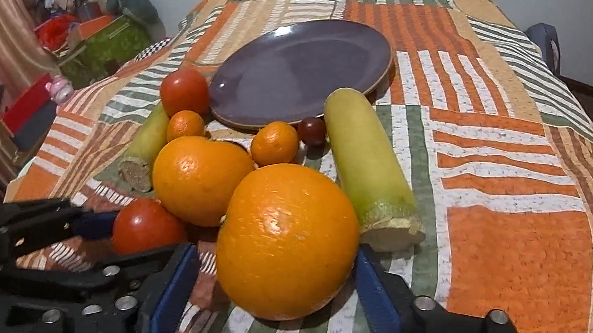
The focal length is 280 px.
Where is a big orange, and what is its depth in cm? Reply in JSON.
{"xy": [287, 240], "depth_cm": 9.1}
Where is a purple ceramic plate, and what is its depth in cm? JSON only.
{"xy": [282, 76], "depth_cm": 26.8}
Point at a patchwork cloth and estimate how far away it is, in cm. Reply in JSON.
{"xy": [442, 98], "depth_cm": 18.7}
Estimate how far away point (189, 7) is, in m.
1.279
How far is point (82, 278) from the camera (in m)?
0.090
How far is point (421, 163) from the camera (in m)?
0.154
